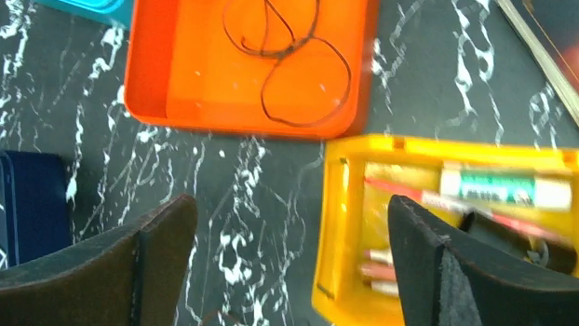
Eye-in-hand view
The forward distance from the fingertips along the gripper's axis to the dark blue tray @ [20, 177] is 13.4 centimetres.
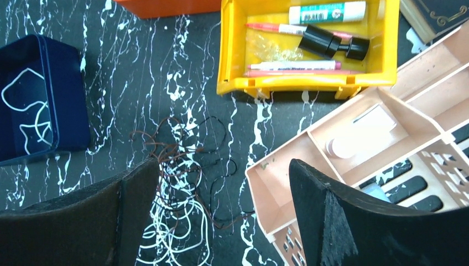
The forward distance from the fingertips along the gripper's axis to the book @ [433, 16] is 15.8 centimetres.
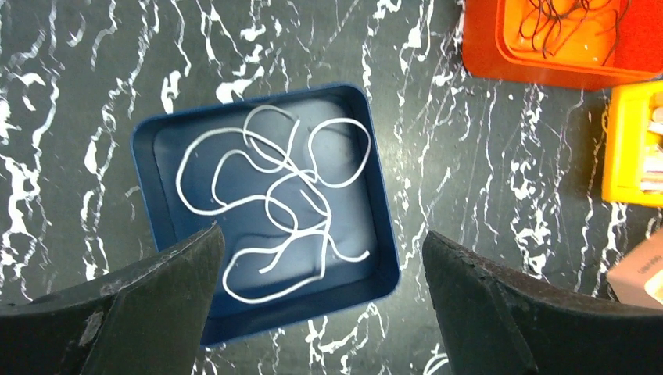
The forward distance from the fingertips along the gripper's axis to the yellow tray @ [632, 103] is 20.3 centimetres.
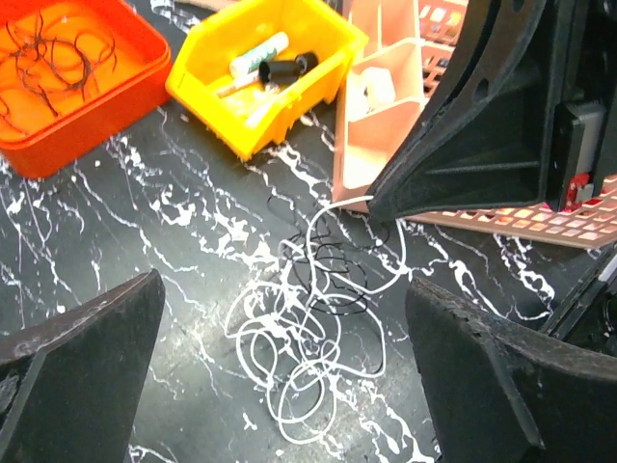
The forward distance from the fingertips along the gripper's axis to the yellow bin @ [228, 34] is 35.9 centimetres.
